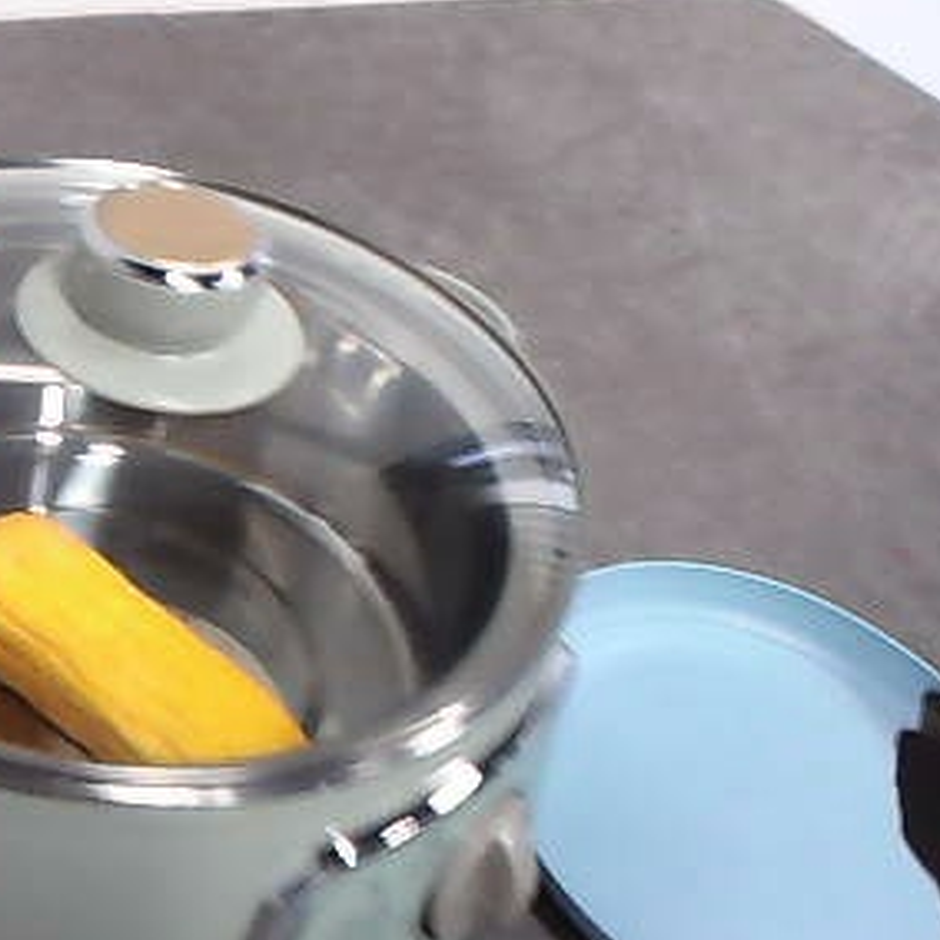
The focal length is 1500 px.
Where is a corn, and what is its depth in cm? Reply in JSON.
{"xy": [41, 609], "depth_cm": 40.3}
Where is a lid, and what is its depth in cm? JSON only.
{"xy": [307, 450], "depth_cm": 48.1}
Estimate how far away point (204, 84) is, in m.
0.86
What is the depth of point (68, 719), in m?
0.40
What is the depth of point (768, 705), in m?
0.55
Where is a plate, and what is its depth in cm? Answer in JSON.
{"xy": [715, 815], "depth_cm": 50.3}
